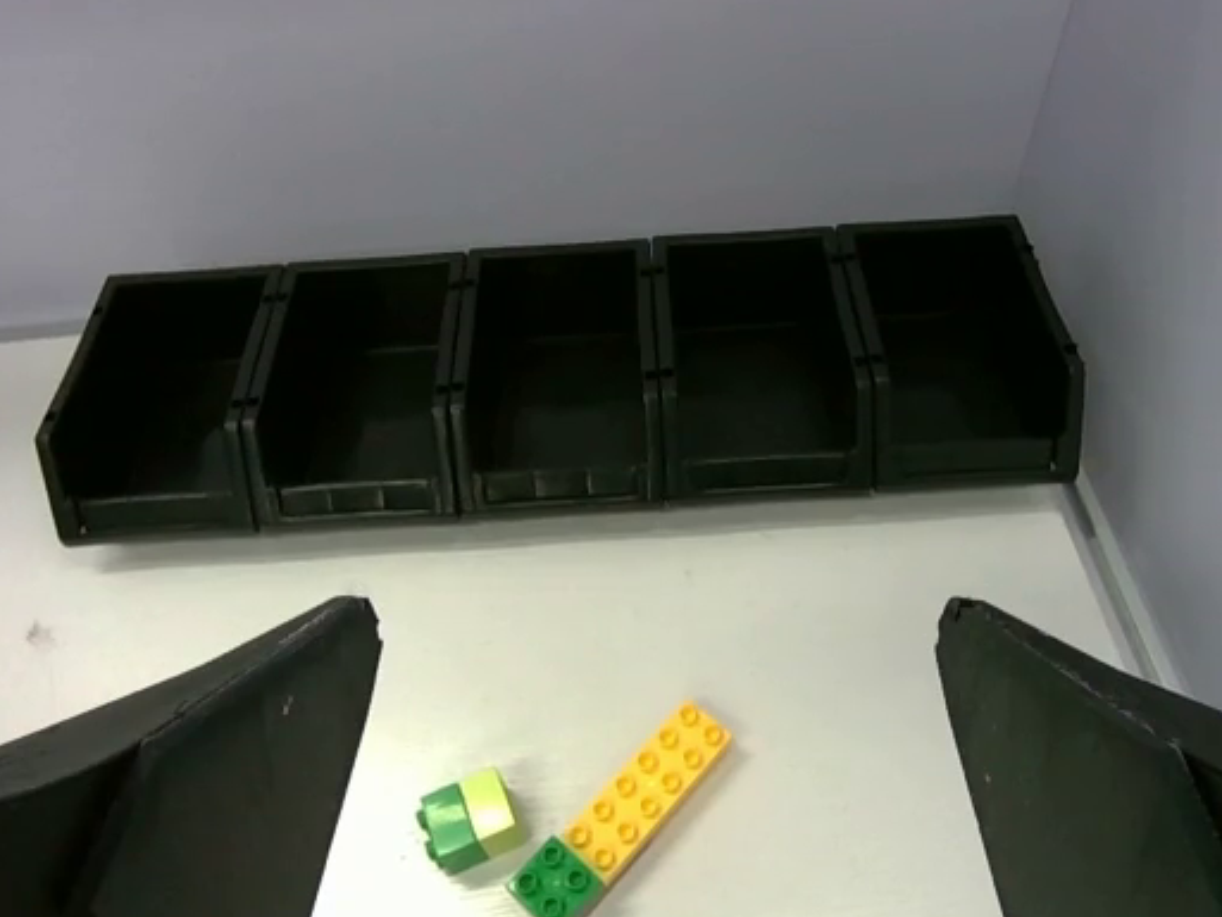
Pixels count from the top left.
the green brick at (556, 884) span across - 34 mm
